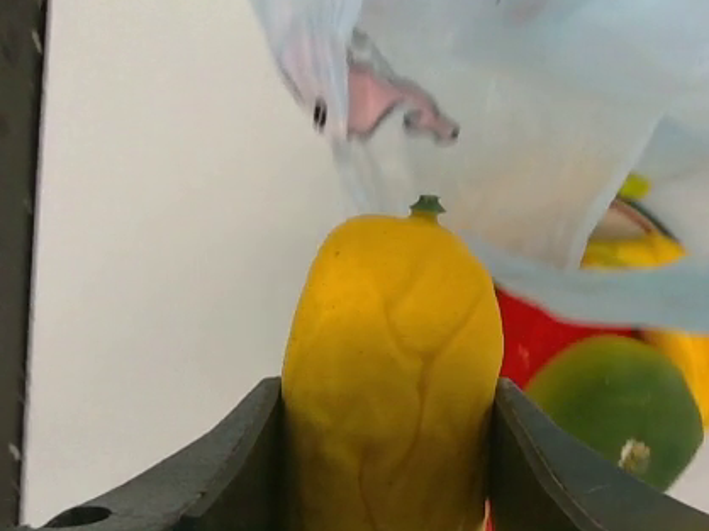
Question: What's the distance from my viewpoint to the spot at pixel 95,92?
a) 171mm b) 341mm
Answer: b) 341mm

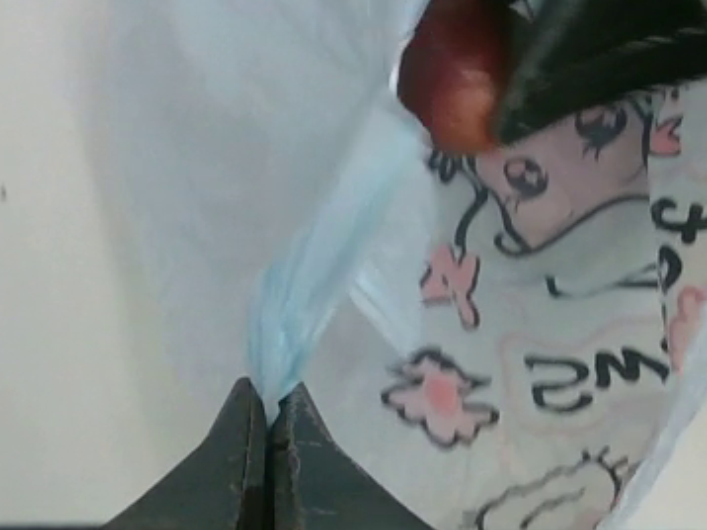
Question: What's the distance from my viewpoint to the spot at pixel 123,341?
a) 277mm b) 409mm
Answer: b) 409mm

